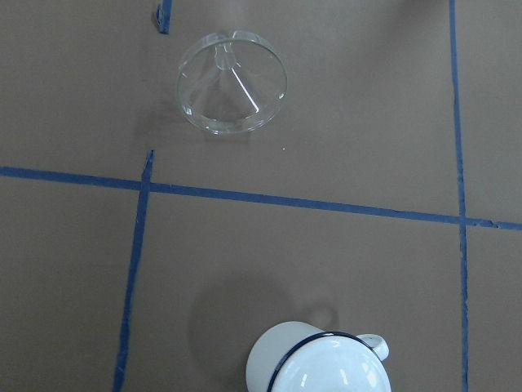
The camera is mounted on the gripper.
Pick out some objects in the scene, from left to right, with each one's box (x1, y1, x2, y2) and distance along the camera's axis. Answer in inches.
clear glass funnel: [177, 30, 287, 134], 17.1 in
white enamel mug: [246, 321, 391, 392], 12.1 in

